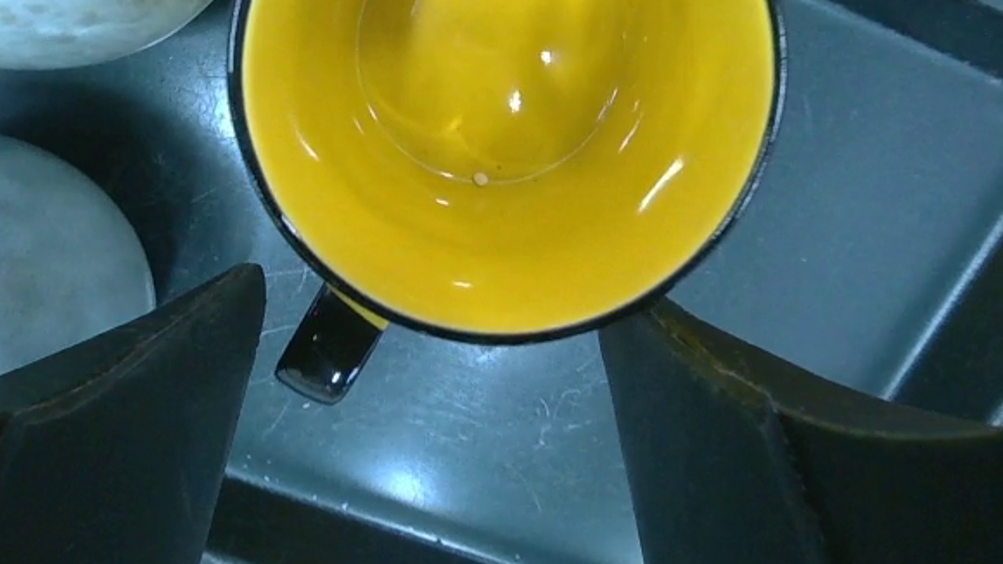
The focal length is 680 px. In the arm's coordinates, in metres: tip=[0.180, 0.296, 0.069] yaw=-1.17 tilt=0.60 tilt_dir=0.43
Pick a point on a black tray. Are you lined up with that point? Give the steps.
Black tray: pixel (877, 187)
Where the gripper would land if lowered straight down: (437, 216)
Offset right in the picture: about 0.130 m
Offset up in the picture: about 0.010 m
Picture right, in the arm's axes = (cos(yaw), sin(yaw)) = (cos(-1.17), sin(-1.17)) = (0.390, -0.921)
Picture up, in the arm's axes = (-sin(yaw), cos(yaw)) = (0.921, 0.390)
Move = offset right * picture right + offset up * picture up = 0.130 * (0.390, -0.921) + 0.010 * (0.921, 0.390) = (0.060, -0.116) m
Goal = tip + move = (0.180, 0.296) + (0.060, -0.116) = (0.240, 0.180) m
Length of the move = sqrt(0.060^2 + (-0.116)^2) = 0.131 m
Lined up (within 0.02 m)? 0.131 >= 0.02, so no
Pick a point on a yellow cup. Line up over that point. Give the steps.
Yellow cup: pixel (505, 64)
Where the gripper would land if lowered straight down: (437, 216)
Offset right in the picture: about 0.016 m
Offset up in the picture: about 0.049 m
Picture right, in the arm's axes = (cos(yaw), sin(yaw)) = (cos(-1.17), sin(-1.17)) = (0.390, -0.921)
Picture up, in the arm's axes = (-sin(yaw), cos(yaw)) = (0.921, 0.390)
Move = offset right * picture right + offset up * picture up = 0.016 * (0.390, -0.921) + 0.049 * (0.921, 0.390) = (0.051, 0.004) m
Goal = tip + move = (0.180, 0.296) + (0.051, 0.004) = (0.231, 0.300) m
Length of the move = sqrt(0.051^2 + 0.004^2) = 0.051 m
Lined up before moving (within 0.02 m)? 0.051 >= 0.02, so no
